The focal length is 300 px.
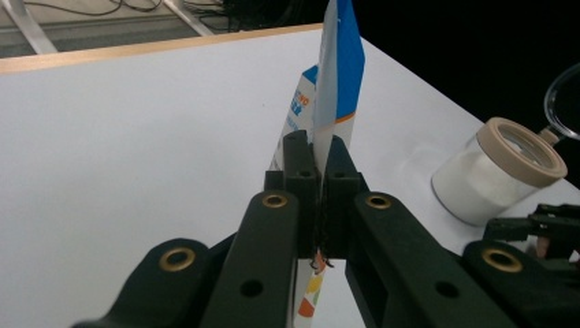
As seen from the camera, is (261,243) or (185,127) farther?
(185,127)

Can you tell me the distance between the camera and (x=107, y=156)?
0.784 ft

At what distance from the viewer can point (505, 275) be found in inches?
2.21

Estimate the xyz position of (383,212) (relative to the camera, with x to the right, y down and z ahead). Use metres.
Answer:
(0.023, 0.012, 0.074)

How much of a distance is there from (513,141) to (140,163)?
1.210ft

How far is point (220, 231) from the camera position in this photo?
0.228m

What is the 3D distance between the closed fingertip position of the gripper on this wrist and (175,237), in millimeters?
150

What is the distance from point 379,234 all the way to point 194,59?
362 mm

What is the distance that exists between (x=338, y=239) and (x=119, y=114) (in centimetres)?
26.0

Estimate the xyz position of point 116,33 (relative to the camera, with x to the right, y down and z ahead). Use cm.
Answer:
(-85.9, -65.0, 146.3)

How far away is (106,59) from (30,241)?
21.3 cm

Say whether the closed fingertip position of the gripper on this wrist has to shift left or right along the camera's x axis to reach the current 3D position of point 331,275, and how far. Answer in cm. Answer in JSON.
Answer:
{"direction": "right", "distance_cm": 2.3}

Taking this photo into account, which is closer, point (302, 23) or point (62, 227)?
point (62, 227)

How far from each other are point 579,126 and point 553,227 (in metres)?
0.114

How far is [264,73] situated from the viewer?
0.396 meters

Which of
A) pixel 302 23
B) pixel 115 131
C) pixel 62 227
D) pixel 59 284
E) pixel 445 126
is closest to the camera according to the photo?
pixel 59 284

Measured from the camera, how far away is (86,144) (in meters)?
0.241

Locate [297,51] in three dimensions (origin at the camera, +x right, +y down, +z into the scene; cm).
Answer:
(1.2, -17.9, 46.9)

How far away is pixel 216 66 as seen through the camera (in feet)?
1.221

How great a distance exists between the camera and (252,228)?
6.7 cm

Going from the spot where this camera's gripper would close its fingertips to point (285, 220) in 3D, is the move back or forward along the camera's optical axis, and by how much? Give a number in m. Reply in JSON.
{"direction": "back", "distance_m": 0.041}

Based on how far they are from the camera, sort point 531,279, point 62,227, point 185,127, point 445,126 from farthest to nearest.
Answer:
point 445,126 → point 185,127 → point 62,227 → point 531,279

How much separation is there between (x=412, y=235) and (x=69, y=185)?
0.783 ft

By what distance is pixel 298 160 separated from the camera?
9.6 cm

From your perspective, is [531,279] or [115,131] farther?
[115,131]

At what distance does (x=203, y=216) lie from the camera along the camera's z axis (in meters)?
0.231

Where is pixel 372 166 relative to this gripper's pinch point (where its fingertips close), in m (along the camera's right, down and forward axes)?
(0.085, 0.000, 0.229)
